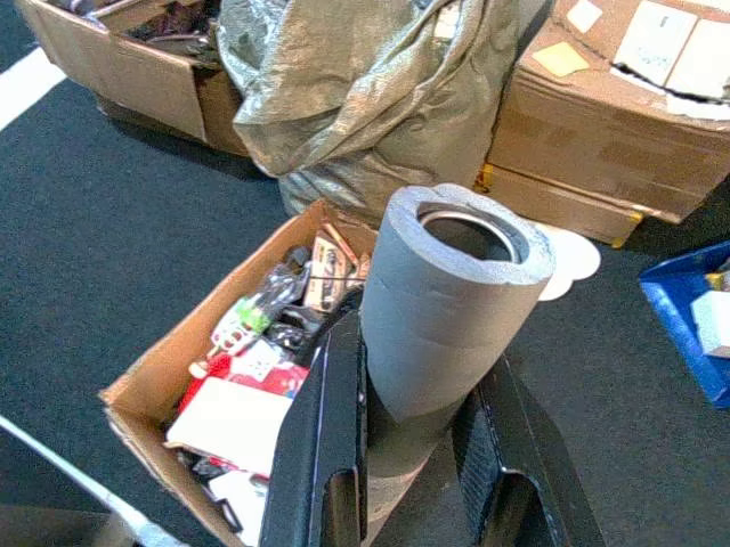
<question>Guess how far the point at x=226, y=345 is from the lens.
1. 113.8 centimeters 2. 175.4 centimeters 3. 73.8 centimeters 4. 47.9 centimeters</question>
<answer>3.</answer>
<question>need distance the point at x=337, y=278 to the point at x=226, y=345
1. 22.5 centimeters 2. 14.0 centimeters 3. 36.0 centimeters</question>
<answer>1.</answer>
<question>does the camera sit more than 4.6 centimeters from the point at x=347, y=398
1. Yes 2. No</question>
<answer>1.</answer>
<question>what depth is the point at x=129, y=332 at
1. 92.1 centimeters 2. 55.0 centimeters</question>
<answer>1.</answer>
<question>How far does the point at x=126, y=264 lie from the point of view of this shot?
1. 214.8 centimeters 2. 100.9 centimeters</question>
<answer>2.</answer>
